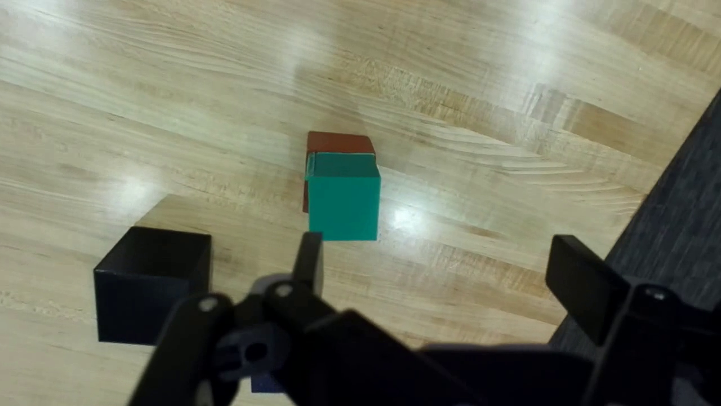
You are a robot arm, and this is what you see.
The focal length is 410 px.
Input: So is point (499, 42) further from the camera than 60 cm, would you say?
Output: No.
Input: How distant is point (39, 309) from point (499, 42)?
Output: 46.3 cm.
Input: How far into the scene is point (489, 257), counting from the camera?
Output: 39.2 cm.
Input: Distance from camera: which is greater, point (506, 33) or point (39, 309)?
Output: Point (39, 309).
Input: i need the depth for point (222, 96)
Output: 31.5 cm.
